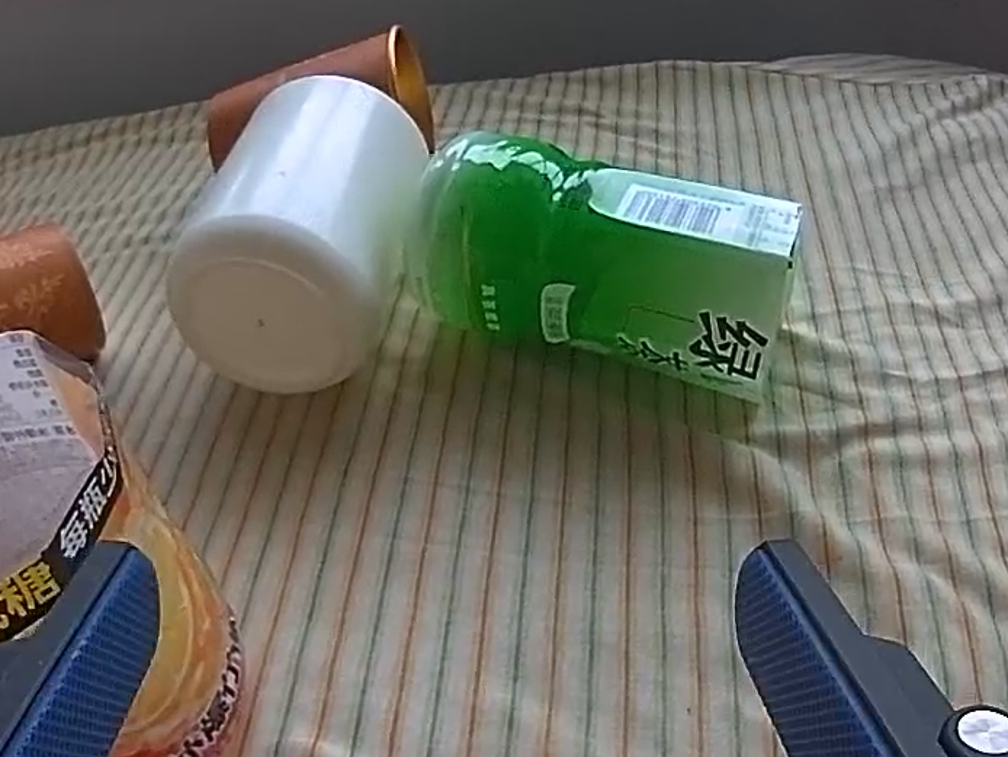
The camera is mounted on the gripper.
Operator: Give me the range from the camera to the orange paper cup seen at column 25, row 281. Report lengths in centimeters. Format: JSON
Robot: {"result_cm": 28.2}
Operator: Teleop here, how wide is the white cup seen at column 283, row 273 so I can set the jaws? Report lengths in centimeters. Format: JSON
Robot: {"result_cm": 6.8}
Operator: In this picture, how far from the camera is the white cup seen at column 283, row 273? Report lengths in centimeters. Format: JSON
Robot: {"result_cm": 25.5}
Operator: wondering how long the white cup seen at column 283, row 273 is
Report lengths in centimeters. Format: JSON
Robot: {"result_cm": 11.2}
